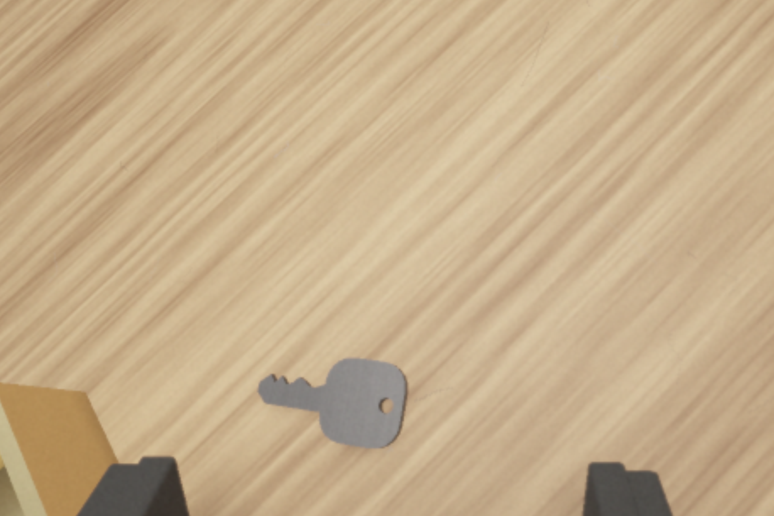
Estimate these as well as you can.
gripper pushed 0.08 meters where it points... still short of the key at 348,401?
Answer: No
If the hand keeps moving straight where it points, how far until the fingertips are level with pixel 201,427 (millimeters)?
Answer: 37 millimeters ahead.
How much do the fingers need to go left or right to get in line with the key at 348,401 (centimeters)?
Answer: It's 1.3 centimeters to the left.
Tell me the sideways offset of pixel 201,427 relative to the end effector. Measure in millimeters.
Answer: Just about 56 millimeters to the left.
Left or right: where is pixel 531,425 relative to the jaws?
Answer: My answer: right.
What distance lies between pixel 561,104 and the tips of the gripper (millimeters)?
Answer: My estimate: 118 millimeters.
